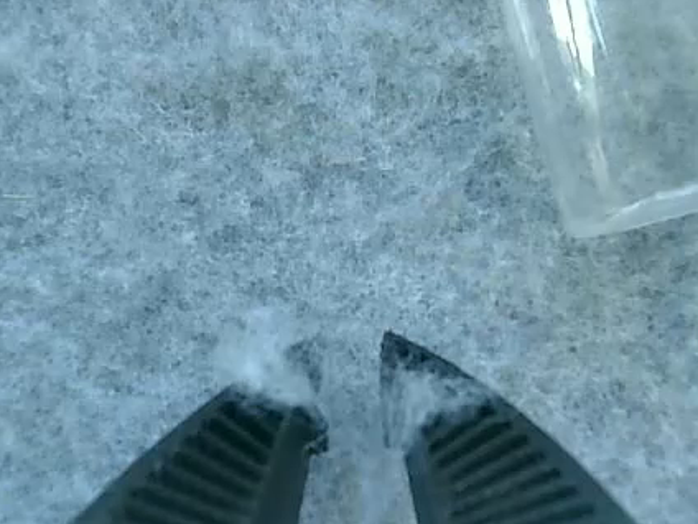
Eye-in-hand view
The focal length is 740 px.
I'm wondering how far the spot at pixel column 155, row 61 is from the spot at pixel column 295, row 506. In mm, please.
Best guess: 85 mm.
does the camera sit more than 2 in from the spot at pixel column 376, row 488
yes
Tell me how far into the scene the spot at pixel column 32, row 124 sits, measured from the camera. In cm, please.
The camera is 14.3 cm from the spot at pixel column 32, row 124.
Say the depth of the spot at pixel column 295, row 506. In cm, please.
The spot at pixel column 295, row 506 sits about 11.1 cm away.
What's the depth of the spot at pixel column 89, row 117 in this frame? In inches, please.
Close to 5.6 in.
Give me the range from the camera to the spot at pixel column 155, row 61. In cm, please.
It's about 14.2 cm away.
